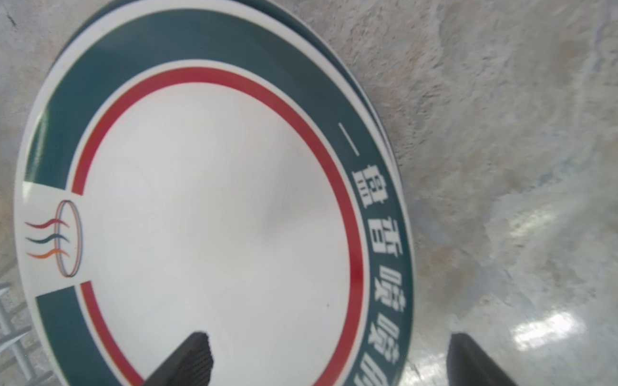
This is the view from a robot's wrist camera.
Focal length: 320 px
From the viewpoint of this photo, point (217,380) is 0.144m away.
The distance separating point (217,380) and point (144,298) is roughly 0.049m.
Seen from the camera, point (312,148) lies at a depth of 0.108m.
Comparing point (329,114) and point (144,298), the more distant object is point (144,298).
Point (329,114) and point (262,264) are 0.068m apart.
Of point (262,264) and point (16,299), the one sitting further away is point (16,299).
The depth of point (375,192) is 0.097m.
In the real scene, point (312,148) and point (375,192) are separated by 0.026m, point to point.
